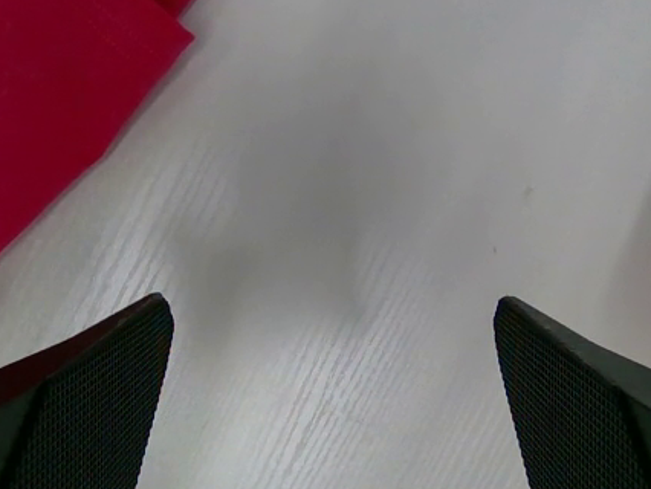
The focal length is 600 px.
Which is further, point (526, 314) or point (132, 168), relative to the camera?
point (132, 168)

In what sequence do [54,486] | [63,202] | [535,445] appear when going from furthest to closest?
[63,202] → [535,445] → [54,486]

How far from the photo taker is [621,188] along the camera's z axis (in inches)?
10.17

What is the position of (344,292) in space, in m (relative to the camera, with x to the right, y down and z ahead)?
(0.008, 0.020, 0.246)

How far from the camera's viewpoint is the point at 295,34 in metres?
0.237

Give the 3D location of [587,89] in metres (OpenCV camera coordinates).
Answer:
(0.113, -0.067, 0.254)

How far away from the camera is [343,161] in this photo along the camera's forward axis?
0.243 meters

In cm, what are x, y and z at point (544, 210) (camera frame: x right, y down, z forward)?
(9.4, -1.5, 25.5)

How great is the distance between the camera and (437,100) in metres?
0.246

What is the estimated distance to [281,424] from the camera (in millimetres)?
247

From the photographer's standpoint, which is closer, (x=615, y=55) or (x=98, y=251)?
(x=98, y=251)

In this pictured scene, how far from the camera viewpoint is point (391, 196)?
0.246 metres

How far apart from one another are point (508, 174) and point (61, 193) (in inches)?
7.09

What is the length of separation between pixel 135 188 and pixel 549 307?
18.0 centimetres

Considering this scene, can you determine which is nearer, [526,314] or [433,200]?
[526,314]

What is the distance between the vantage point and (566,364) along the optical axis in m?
0.104

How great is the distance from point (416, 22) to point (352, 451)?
0.180 meters

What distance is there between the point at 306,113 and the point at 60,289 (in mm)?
118

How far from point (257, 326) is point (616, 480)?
0.172 m

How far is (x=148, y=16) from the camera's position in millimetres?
209

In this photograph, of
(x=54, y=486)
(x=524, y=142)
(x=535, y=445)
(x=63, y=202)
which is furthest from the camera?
(x=524, y=142)

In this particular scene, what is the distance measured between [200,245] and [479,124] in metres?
0.125

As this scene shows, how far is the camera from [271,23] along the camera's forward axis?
9.29 inches
